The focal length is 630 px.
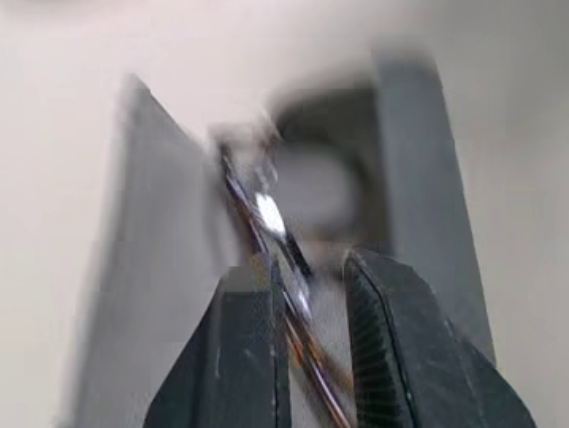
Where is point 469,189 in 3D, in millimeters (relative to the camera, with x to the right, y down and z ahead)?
(54, -7, 187)

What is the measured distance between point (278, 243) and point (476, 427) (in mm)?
140

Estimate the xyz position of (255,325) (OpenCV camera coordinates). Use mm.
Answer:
(-3, 13, 75)

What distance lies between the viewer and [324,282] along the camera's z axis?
7.35 inches

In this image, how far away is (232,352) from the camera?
0.07 metres

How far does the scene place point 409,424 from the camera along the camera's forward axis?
2.51 inches

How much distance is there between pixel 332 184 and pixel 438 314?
13.2 centimetres

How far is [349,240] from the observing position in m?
0.19

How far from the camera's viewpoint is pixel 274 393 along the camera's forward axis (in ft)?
0.22

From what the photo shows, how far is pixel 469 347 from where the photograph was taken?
7.2cm

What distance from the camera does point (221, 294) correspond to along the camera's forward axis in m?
0.08

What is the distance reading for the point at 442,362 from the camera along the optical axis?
0.229 feet

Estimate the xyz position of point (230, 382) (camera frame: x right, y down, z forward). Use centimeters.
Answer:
(-0.6, 1.8, 6.7)

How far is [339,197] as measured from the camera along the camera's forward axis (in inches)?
7.97

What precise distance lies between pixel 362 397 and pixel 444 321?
0.01m

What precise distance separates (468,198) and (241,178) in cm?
7.8
